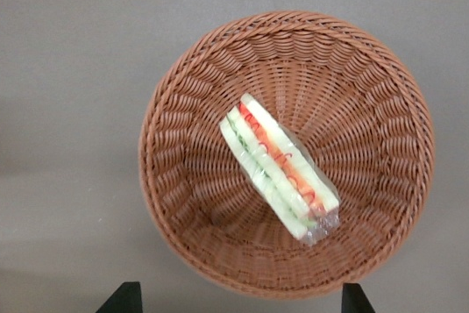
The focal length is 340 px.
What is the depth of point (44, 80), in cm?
36.0
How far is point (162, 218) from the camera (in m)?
0.344
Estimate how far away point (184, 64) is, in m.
0.307
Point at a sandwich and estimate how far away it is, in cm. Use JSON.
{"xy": [280, 179], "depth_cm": 28.6}
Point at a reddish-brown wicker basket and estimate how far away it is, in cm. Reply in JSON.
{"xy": [189, 228], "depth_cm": 37.3}
